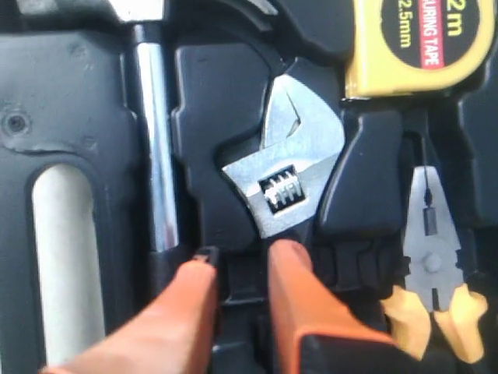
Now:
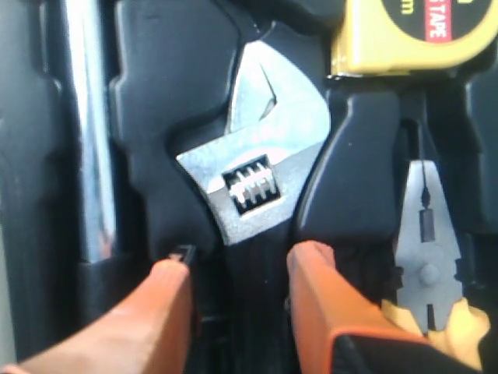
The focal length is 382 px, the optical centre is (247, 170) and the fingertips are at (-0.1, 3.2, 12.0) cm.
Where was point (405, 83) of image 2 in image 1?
[407, 103]
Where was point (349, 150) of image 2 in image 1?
[361, 159]
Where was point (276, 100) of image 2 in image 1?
[300, 121]
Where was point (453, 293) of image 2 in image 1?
[455, 279]
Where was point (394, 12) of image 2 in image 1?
[394, 46]
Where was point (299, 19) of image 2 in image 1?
[316, 55]
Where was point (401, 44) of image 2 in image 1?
[400, 72]
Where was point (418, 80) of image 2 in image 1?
[419, 99]
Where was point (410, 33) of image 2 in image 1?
[408, 63]
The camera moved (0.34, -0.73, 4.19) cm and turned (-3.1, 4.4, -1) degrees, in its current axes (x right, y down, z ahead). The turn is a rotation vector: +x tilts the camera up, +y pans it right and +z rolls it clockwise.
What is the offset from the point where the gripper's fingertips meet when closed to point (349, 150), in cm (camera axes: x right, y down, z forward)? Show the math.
In image 1: (361, 159)
Lens distortion: small
With the camera's turn undone = (361, 159) rotated by (3.1, -4.4, 1) degrees = (330, 140)
Parallax in x = 330 - 349 = -19 px
Pixels from centre = 330 - 247 = 83 px
Depth = (focal length · move right - pixels from centre · move ahead) / parallax = (382 · 0.34 - 83 · 4.19) / (-19) = (129.88 - 347.77) / (-19) = -217.89 / (-19) = 11.5 cm
Right of the camera = (x - centre x) · depth / focal length = (349 - 247) · 11.5 / 382 = 3.1 cm
Down from the camera = (y - centre y) · depth / focal length = (150 - 170) · 11.5 / 382 = -0.6 cm
From the fingertips = (right, down, depth) - fingertips = (3.1, -0.6, 11.5) - (-0.1, 3.2, 12.0) = (3.2, -3.8, -0.5) cm
Would the fingertips close on that exact spot? no
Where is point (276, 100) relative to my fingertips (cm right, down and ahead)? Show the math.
In image 1: (300, 121)
Lens distortion: small
With the camera's turn undone = (300, 121) rotated by (3.1, -4.4, 1) degrees = (272, 101)
Parallax in x = 272 - 276 = -4 px, too small to triangulate
Depth by eye ≈ 11.6 cm
Right of the camera = (x - centre x) · depth / focal length = (276 - 247) · 11.6 / 382 = 0.9 cm
Down from the camera = (y - centre y) · depth / focal length = (100 - 170) · 11.6 / 382 = -2.1 cm
From the fingertips = (right, down, depth) - fingertips = (0.9, -2.1, 11.6) - (-0.1, 3.2, 12.0) = (1.0, -5.3, -0.4) cm
Would the fingertips close on that exact spot? no
